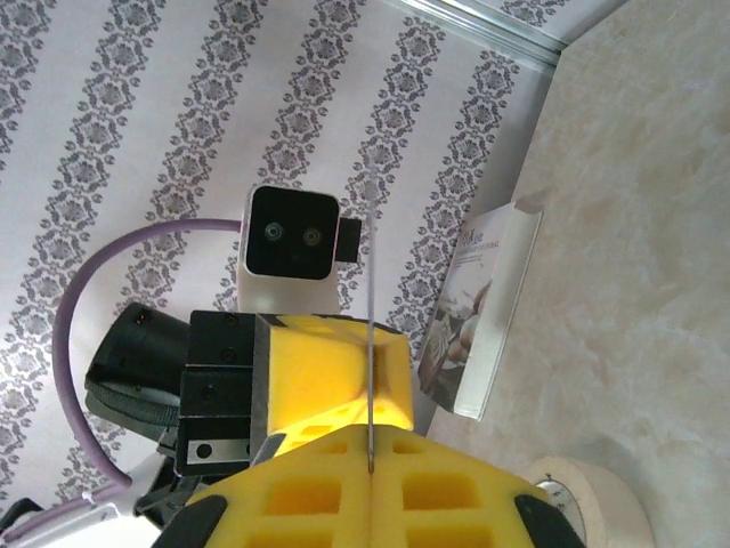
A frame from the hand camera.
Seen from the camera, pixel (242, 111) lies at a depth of 0.67 meters.
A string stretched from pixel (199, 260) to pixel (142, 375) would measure 0.46 meters.
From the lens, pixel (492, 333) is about 0.54 meters away.
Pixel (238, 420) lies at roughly 0.19 meters from the camera.
